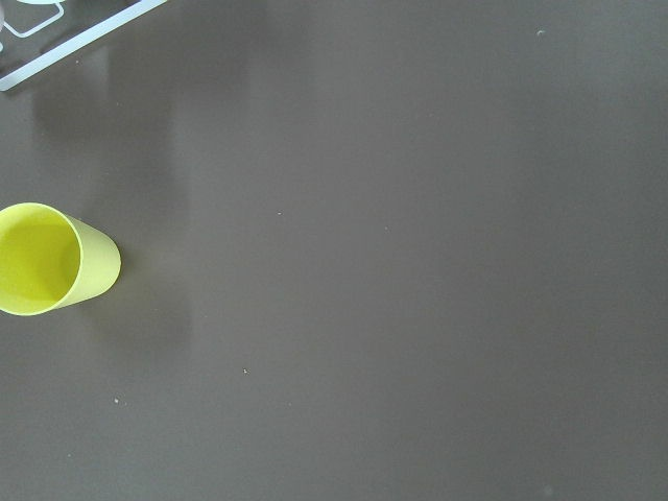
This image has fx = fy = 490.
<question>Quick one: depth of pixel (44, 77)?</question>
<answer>16.1 in.</answer>
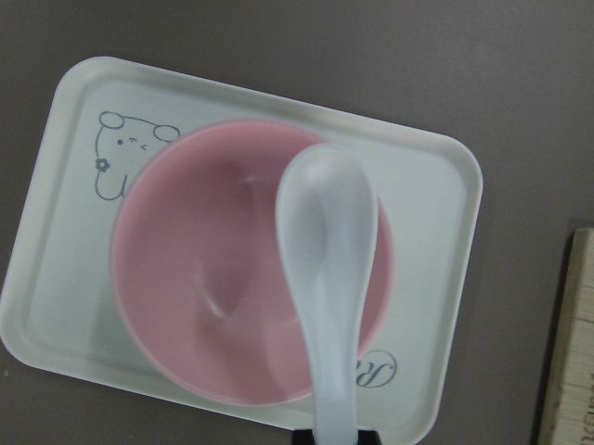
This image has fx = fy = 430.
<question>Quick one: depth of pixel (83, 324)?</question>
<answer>10.8 in.</answer>
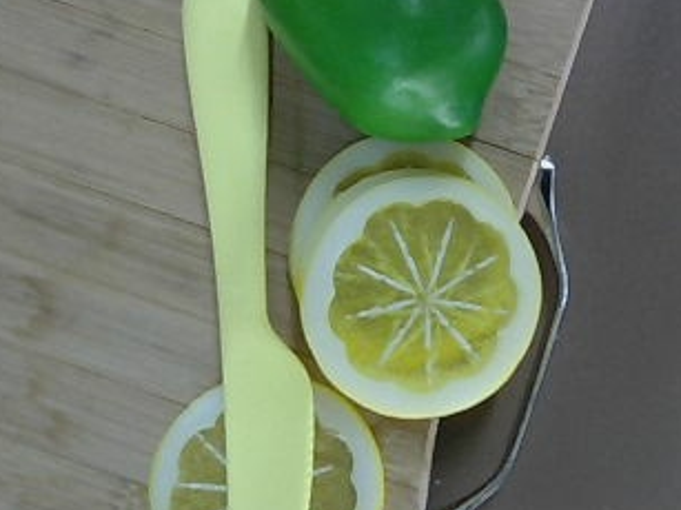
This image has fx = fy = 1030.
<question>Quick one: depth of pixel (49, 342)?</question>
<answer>11.0 in.</answer>
